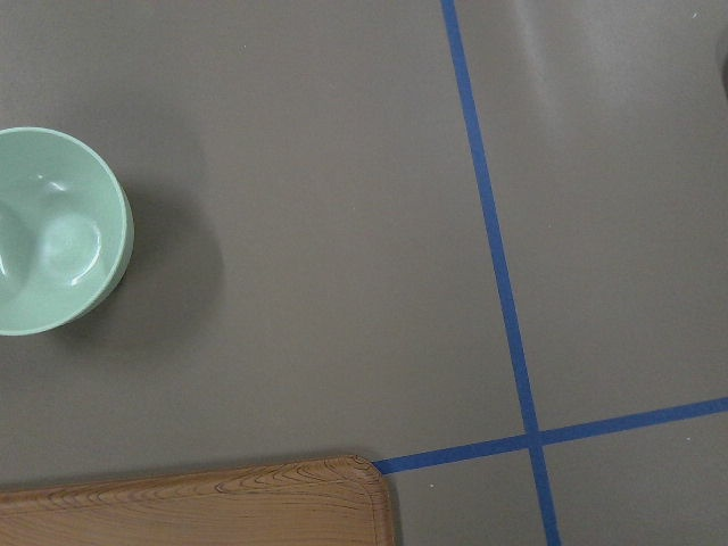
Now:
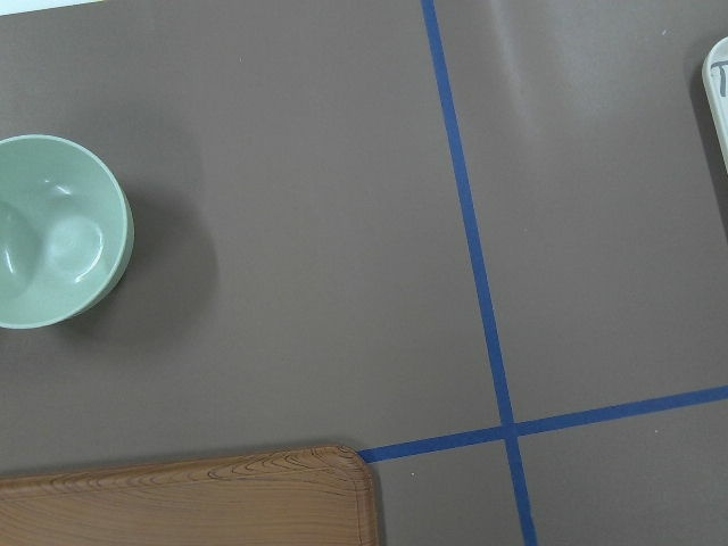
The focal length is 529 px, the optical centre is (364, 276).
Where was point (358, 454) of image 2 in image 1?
[374, 465]
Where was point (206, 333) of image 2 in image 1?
[211, 338]
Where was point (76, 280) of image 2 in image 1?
[73, 282]
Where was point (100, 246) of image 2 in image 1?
[98, 245]
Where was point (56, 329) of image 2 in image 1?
[52, 335]
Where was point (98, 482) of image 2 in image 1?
[98, 497]
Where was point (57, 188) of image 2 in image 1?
[51, 184]
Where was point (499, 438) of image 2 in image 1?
[523, 447]
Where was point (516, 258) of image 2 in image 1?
[540, 256]
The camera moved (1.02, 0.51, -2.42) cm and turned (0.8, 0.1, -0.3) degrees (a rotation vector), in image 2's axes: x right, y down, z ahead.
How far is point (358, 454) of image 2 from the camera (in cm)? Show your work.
In image 1: (374, 465)
Lens distortion: small
Corrected for the turn = (374, 465) rotated by (-0.8, -0.1, 0.3) degrees = (372, 473)
Shift in y = 473 - 454 = 19 px
Pixels from centre = 473 - 276 = 197 px
Depth = (focal length * move down - pixels from centre * move ahead) / shift = (529 * 0.51 - 197 * (-2.42)) / 19 = (269.79 - (-476.74)) / 19 = 746.53 / 19 = 39.3 cm
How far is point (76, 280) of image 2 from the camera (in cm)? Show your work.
In image 1: (73, 282)
Lens distortion: small
Corrected for the turn = (73, 282) rotated by (-0.8, -0.1, 0.3) degrees = (72, 288)
Shift in y = 288 - 280 = 8 px, too small to triangulate
Depth: about 40.1 cm
